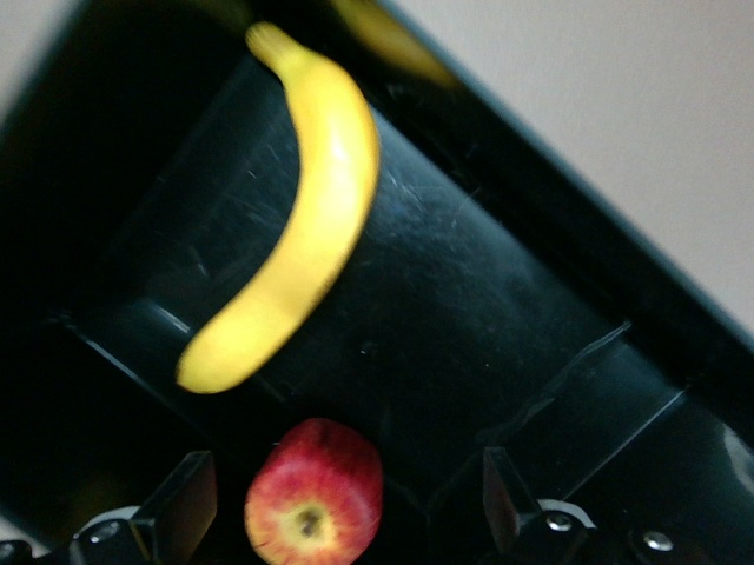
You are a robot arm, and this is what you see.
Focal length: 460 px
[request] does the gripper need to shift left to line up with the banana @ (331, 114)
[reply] Yes
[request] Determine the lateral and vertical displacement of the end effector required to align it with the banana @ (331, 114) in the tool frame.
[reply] Left by 1.2 centimetres, up by 13.6 centimetres
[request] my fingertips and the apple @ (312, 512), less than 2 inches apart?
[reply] No
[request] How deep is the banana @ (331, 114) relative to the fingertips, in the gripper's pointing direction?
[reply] About 5.4 centimetres
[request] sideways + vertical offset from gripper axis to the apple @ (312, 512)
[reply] Left by 2.3 centimetres, down by 5.3 centimetres
